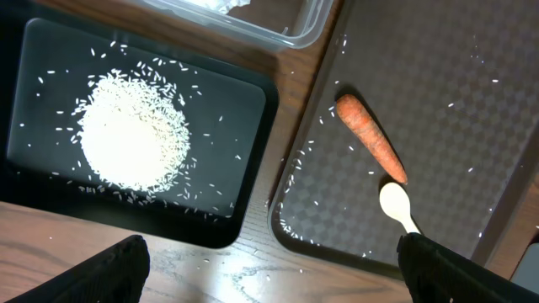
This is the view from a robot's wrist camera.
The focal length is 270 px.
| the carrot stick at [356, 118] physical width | 2.3 cm |
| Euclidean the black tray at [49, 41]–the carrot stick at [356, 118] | 32.3 cm |
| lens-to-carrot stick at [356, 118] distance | 29.2 cm |
